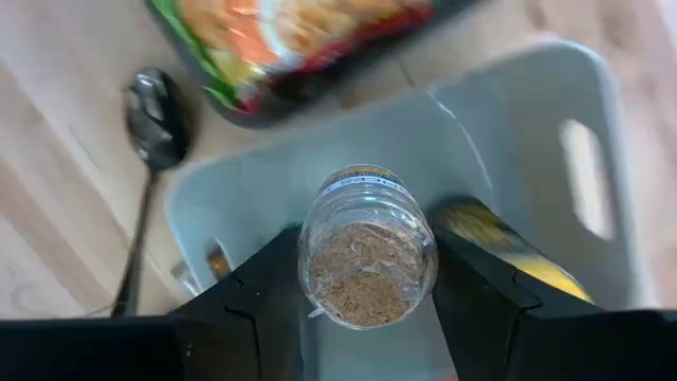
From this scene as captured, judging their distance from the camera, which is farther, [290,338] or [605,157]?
[605,157]

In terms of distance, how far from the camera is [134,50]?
0.215m

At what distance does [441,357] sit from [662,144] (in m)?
0.196

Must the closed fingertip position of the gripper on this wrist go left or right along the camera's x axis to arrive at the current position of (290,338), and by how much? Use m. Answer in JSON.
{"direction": "left", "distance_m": 0.022}

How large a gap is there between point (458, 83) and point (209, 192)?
0.158 meters

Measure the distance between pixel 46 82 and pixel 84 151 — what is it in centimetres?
4.9

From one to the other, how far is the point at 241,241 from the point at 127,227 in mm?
99

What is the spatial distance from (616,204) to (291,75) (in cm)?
15.5

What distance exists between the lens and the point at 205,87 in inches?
5.62

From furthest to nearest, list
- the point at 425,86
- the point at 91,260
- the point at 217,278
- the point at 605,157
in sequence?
the point at 91,260 → the point at 425,86 → the point at 217,278 → the point at 605,157

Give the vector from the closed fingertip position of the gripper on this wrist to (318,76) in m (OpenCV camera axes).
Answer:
(-0.018, -0.070, 0.050)

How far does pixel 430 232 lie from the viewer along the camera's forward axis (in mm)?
92

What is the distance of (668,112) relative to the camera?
0.211 m

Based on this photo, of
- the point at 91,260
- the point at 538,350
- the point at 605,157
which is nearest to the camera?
the point at 538,350

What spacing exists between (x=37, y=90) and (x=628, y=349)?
1.007ft

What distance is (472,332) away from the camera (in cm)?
7.5

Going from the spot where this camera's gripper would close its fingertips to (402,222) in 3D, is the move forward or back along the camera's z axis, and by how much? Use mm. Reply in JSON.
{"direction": "back", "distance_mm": 20}

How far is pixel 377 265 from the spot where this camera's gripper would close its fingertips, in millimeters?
23

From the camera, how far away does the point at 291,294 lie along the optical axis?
0.286ft

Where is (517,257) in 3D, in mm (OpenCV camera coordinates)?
(73, 28, 136)

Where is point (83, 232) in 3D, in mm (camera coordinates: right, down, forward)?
(-183, 33, 247)

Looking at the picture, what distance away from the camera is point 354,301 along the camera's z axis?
9.0 cm

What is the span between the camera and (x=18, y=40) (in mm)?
217

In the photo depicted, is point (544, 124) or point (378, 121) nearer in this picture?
point (544, 124)

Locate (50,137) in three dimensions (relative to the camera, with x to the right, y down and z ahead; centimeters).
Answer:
(-19.4, -3.4, 23.1)

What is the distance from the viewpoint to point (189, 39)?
136mm

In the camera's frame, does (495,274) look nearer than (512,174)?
Yes
